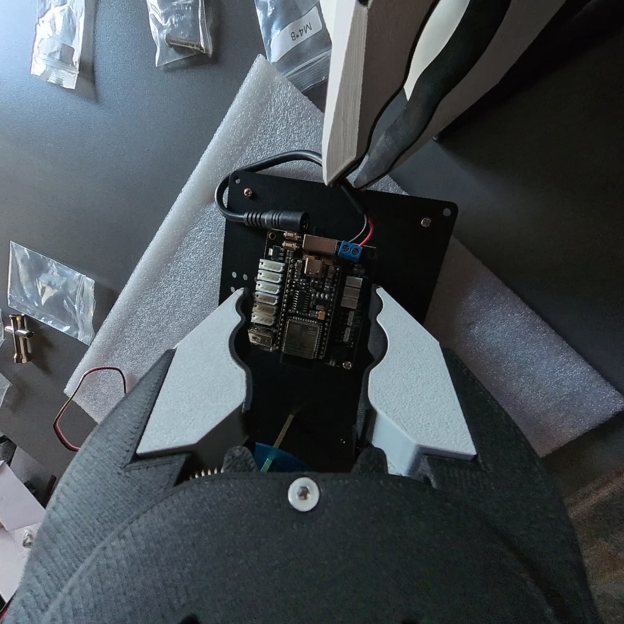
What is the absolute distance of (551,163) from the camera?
132 mm

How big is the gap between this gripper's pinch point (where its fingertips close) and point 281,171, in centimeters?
7.3

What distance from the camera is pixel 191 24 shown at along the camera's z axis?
0.152 metres

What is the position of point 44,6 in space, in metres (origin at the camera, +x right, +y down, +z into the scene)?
(-0.173, -0.197, 0.169)

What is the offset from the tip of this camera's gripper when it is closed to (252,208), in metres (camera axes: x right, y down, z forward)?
(-0.036, -0.049, 0.006)

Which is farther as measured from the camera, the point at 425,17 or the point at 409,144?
the point at 409,144

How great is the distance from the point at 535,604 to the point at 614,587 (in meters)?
2.253

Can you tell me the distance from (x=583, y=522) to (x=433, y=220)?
1.895 m

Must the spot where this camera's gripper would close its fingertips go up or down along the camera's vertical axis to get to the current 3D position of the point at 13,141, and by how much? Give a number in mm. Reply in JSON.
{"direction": "up", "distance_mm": 115}

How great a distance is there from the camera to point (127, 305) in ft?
0.670

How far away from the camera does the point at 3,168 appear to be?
0.677 ft

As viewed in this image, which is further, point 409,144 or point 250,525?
point 409,144

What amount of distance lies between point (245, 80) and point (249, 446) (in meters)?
0.206

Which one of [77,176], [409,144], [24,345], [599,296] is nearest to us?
[409,144]

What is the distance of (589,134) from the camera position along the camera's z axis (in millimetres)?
126

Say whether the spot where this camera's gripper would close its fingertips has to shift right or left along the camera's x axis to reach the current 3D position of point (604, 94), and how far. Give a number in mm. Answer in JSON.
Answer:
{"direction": "right", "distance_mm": 137}

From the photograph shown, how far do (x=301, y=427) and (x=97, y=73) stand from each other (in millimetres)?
275

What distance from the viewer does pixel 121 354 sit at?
219 millimetres

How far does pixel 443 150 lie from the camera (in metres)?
0.141

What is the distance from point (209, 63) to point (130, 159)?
0.267 ft

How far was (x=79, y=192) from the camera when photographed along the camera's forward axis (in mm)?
196

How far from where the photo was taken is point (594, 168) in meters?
0.128

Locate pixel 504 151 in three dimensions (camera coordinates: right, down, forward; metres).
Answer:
(0.099, -0.083, 0.135)

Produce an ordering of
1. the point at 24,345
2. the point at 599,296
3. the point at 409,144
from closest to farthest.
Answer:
the point at 409,144 → the point at 599,296 → the point at 24,345

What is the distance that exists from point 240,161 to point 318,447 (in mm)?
198

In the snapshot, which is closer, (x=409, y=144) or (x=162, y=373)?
(x=162, y=373)

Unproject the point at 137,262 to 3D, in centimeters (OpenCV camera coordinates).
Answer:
(-13.3, -3.8, 19.9)
